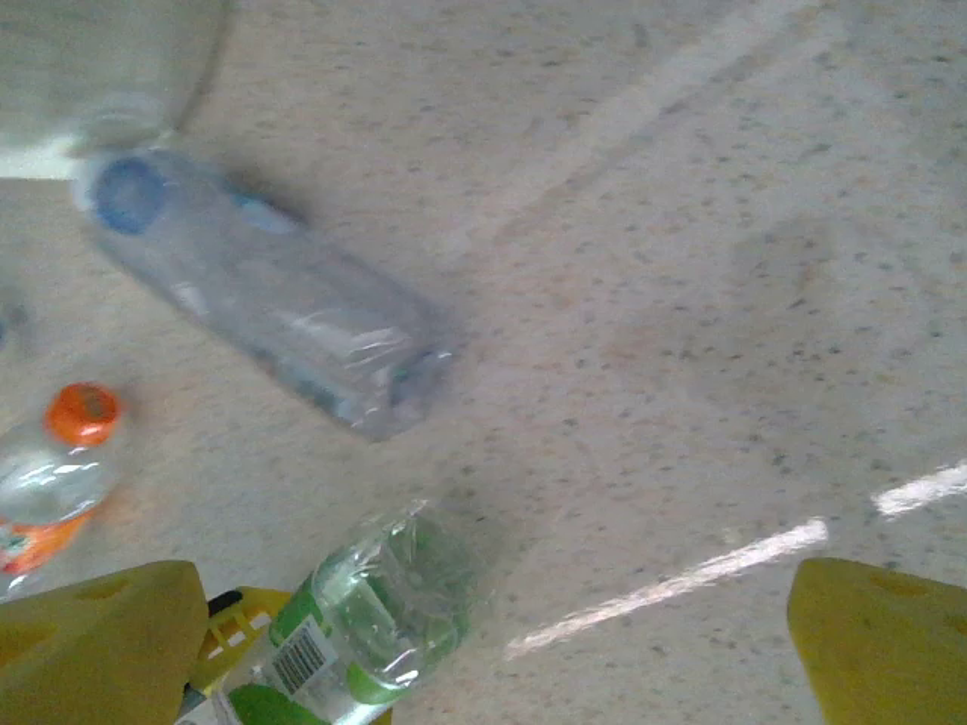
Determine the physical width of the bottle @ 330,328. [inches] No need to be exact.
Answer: roughly 2 in
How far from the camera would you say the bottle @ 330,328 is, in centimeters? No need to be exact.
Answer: Roughly 20 cm.
